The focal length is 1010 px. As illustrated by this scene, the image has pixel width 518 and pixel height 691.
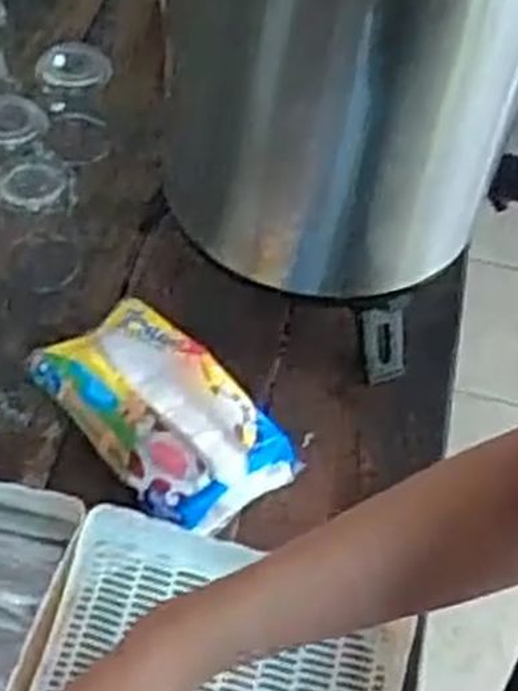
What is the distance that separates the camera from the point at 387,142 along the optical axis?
2.021 feet

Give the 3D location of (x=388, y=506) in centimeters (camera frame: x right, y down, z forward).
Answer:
(5.9, 7.4, 47.3)

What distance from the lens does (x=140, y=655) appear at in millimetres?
438

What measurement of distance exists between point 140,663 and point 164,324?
0.337m

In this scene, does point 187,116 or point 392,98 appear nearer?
point 392,98

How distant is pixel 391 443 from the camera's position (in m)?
0.778

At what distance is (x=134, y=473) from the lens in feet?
2.241

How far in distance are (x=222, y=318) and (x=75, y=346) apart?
0.175m

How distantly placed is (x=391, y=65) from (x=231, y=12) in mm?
162

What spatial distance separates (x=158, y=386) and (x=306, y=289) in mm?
123

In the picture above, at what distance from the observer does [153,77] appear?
1.071 metres

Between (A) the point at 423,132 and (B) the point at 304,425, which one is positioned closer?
(A) the point at 423,132

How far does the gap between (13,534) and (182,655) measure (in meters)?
0.246

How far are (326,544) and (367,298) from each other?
0.964ft

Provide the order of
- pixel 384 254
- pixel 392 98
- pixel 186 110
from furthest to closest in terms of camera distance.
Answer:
pixel 186 110 > pixel 384 254 > pixel 392 98

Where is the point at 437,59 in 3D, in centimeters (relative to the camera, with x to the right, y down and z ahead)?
(10.1, -16.3, 57.4)

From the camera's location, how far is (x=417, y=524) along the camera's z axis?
1.525ft

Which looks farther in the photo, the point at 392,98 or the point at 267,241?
the point at 267,241

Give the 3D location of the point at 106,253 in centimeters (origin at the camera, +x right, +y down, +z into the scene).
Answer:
(-12.5, -7.6, 82.5)

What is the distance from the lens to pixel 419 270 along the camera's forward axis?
2.365 feet

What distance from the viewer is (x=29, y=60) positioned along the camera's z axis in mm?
940

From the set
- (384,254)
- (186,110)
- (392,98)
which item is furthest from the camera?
(186,110)

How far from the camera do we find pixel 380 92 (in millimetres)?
582
